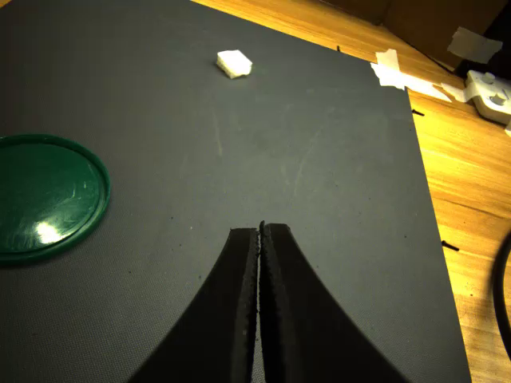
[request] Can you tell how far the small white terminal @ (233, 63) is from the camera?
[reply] About 14.9 inches.
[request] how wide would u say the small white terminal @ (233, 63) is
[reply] About 1.1 inches.
